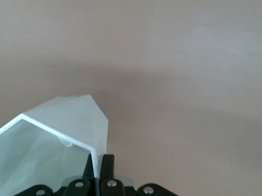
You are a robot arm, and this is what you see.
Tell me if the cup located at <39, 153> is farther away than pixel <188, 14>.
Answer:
no
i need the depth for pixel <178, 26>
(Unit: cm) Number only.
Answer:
37.4
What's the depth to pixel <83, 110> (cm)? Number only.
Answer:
21.3
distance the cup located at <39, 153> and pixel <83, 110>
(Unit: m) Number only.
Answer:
0.054
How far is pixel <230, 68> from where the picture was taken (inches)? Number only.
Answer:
14.6
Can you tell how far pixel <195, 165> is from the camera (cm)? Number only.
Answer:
40.7
